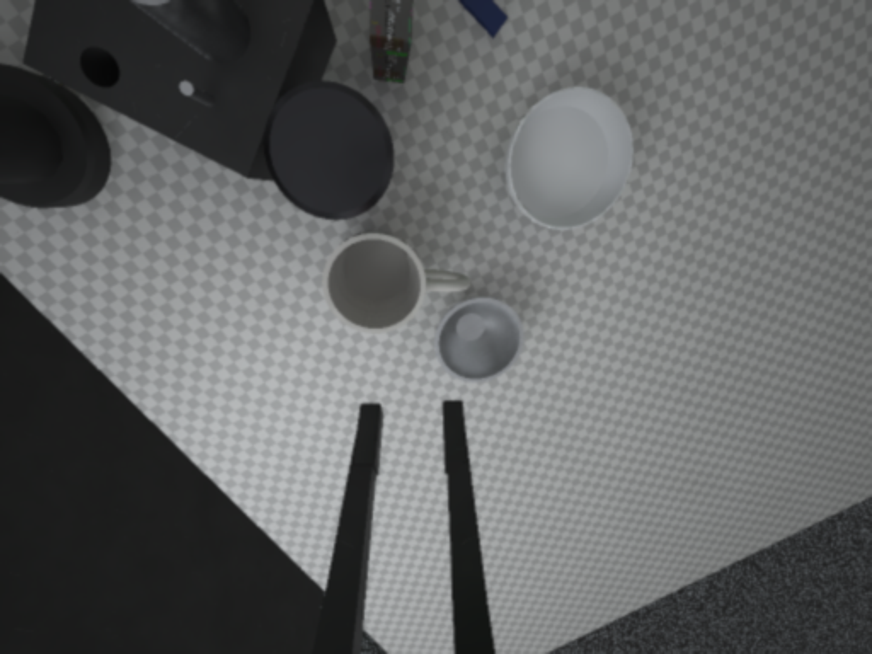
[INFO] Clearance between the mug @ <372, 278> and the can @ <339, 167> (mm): 14
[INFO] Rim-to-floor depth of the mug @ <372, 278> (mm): 62
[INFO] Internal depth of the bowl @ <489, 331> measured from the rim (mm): 38
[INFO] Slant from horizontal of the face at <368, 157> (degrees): 0
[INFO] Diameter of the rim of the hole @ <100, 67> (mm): 19
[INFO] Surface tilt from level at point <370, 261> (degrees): 0
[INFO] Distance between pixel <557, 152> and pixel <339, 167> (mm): 205
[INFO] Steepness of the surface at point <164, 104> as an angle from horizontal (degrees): 0
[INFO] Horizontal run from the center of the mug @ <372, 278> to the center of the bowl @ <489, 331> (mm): 105
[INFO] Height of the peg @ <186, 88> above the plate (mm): 26
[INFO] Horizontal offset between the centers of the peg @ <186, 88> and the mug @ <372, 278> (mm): 142
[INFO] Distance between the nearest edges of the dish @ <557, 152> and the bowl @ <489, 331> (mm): 71
